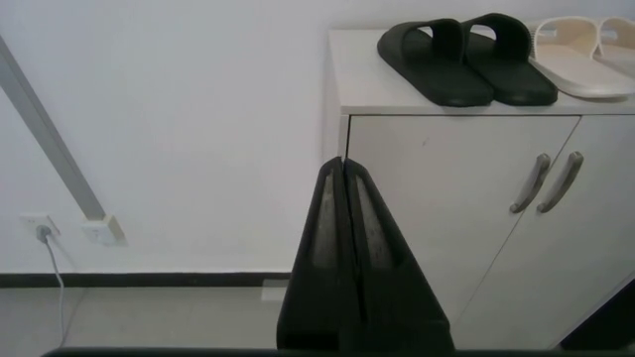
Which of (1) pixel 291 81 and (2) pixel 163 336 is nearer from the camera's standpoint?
(1) pixel 291 81

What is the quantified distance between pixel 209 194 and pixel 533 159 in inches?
22.93

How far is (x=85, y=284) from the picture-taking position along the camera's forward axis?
873mm

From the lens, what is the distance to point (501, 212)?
38.8 centimetres

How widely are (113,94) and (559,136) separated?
2.105 ft

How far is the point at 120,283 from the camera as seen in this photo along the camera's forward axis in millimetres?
872

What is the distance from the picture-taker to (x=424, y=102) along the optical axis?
29.2 cm

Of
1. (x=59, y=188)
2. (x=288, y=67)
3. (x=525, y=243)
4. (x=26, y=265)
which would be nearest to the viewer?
(x=525, y=243)

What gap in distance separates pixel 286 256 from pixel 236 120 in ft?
1.31

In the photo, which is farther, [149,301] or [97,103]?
[149,301]

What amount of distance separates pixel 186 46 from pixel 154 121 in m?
0.16

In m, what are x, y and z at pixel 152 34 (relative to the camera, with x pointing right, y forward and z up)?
(-0.249, 0.494, 0.229)

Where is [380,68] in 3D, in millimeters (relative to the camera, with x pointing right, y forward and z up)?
(73, 353, 125)

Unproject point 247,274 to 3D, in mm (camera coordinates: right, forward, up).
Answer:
(-178, 864, -247)

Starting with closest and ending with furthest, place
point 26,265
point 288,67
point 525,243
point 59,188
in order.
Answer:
point 525,243 < point 288,67 < point 59,188 < point 26,265

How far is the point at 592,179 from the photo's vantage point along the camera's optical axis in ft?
1.18

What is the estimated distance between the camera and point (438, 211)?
379mm

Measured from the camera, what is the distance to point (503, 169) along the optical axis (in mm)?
342

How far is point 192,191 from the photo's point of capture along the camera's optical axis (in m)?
0.69

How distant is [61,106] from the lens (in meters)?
0.56

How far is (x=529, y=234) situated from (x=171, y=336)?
815mm

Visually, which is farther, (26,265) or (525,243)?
(26,265)

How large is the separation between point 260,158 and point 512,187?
43.2 cm
